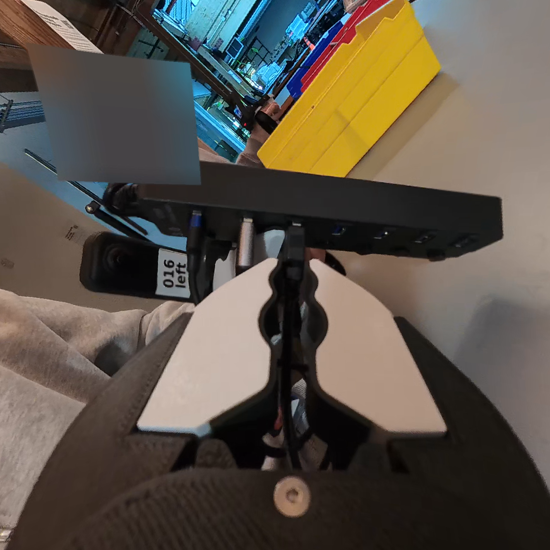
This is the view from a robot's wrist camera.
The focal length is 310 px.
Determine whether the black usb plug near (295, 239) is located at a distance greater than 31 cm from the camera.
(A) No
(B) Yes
A
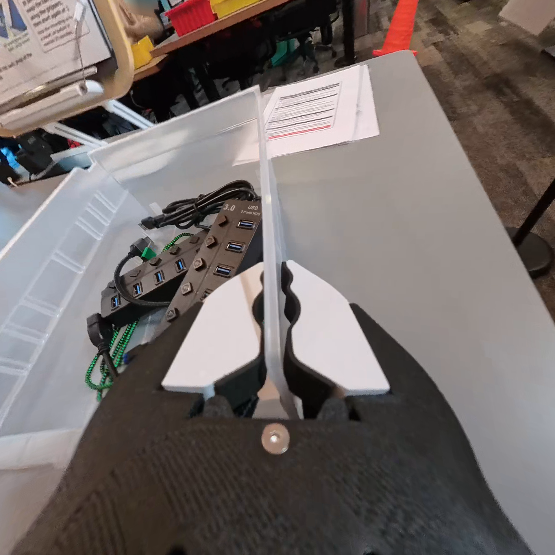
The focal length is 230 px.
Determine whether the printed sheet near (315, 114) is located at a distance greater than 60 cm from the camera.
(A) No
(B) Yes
A
